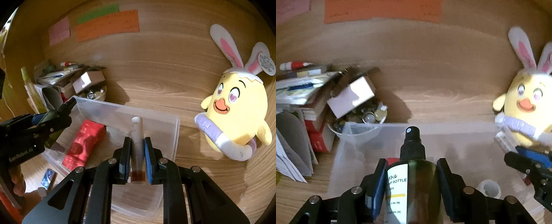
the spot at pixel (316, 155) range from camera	21.8 centimetres
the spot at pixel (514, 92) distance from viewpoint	27.9 centimetres
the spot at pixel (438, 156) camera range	24.4 centimetres
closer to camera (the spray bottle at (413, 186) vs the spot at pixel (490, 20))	the spray bottle at (413, 186)
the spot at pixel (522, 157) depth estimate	12.4 centimetres
